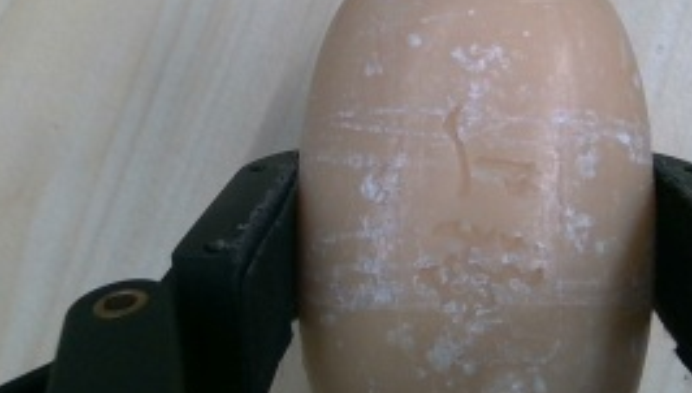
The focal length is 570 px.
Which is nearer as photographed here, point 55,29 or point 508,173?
point 508,173

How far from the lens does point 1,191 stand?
0.477 feet

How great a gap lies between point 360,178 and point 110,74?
9.3cm

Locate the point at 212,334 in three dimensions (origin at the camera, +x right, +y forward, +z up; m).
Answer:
(-0.016, 0.072, -0.016)

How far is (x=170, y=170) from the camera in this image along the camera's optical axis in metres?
0.141

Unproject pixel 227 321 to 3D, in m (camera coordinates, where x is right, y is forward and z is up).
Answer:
(-0.014, 0.070, -0.015)

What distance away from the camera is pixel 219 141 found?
0.460ft

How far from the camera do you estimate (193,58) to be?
0.142 m

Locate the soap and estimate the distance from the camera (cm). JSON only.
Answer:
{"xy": [474, 206], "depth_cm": 7.2}

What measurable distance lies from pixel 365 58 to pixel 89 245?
0.094 m

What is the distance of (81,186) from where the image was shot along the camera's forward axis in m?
0.143

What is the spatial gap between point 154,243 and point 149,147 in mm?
23

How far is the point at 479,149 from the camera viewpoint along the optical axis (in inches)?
2.85

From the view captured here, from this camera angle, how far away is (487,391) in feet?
0.235

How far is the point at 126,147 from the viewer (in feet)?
0.468

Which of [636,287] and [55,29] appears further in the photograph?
[55,29]

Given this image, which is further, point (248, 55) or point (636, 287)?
point (248, 55)
